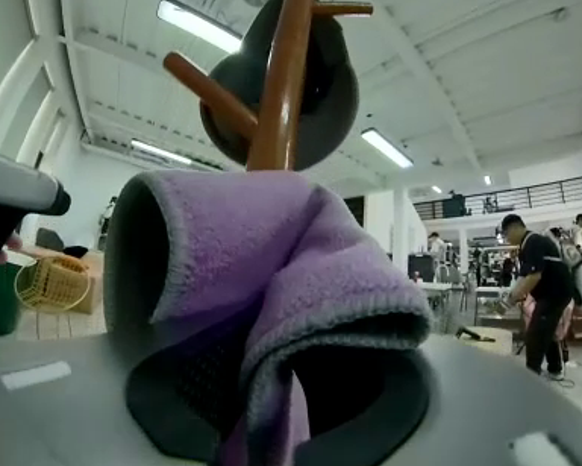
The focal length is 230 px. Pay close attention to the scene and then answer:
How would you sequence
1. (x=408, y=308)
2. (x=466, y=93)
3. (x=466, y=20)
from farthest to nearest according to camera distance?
(x=466, y=93), (x=466, y=20), (x=408, y=308)

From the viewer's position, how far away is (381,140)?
2.462 m

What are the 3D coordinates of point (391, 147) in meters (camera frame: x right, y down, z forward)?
(1.273, -1.027, 2.592)

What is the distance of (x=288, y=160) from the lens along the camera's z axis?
0.145 meters

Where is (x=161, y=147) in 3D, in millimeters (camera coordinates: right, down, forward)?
(-2431, -1518, 3696)

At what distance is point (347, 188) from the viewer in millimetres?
4670

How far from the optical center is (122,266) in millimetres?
86

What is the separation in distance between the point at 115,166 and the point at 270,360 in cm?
517.5

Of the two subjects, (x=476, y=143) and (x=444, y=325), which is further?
(x=444, y=325)

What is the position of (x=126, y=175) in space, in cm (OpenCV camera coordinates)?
(-330.2, -105.0, 386.3)

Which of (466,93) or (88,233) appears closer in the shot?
(466,93)

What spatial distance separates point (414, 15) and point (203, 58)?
6.588 ft

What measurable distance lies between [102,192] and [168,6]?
12.774ft

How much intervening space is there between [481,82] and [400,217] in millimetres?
2512

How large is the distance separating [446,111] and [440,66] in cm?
55.6

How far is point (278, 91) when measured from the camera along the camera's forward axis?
14.3cm

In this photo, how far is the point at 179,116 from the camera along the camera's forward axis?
9.668 feet

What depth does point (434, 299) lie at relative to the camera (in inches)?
130.62

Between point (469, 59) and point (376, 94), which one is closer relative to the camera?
point (469, 59)

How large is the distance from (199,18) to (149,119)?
261.1 centimetres

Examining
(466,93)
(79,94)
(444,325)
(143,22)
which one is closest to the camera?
(143,22)

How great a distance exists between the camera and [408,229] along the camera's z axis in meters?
3.823

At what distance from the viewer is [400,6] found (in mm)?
1086
